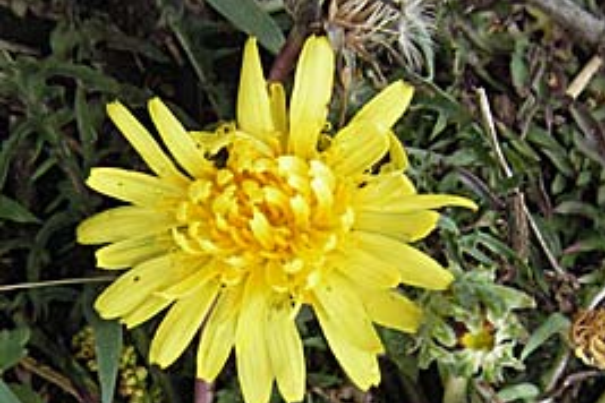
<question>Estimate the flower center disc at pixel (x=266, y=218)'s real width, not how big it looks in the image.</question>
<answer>17 mm</answer>
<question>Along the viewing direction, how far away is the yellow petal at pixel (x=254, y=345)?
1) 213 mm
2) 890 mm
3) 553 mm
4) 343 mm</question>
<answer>1</answer>
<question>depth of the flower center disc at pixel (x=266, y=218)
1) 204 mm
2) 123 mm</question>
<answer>1</answer>
